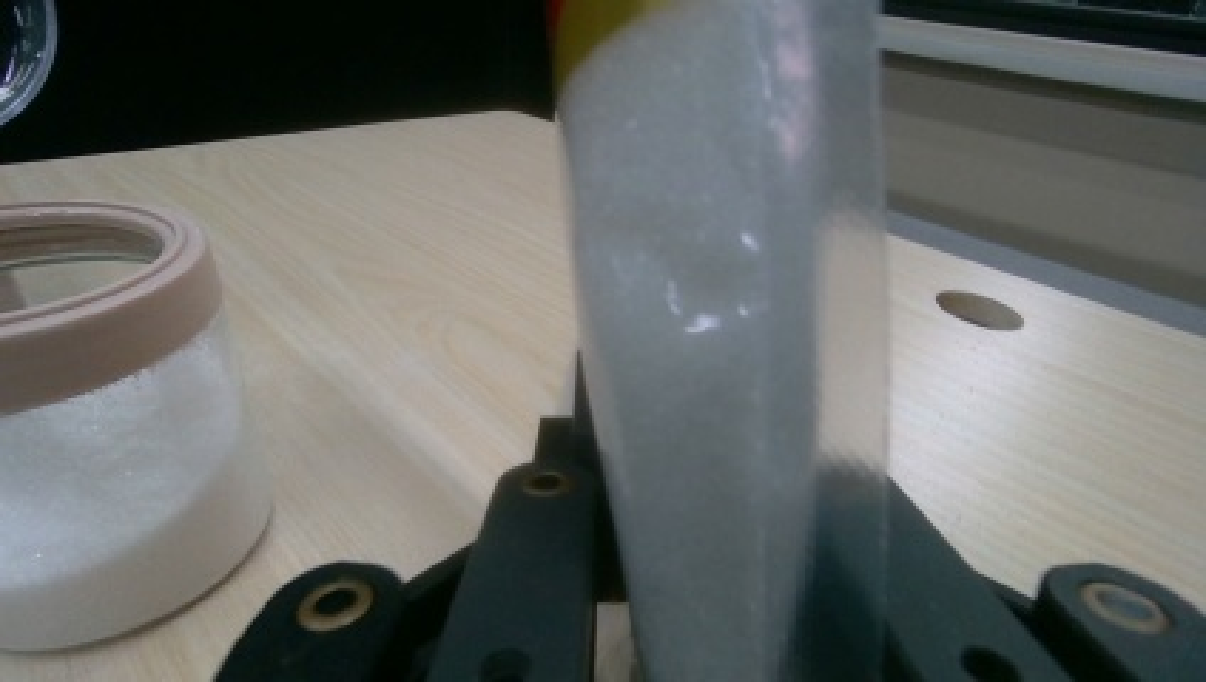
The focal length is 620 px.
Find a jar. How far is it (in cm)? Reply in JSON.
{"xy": [115, 427], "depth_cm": 13.4}
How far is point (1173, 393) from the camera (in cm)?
30.3
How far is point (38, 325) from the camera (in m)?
0.116
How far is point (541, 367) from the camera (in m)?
0.283
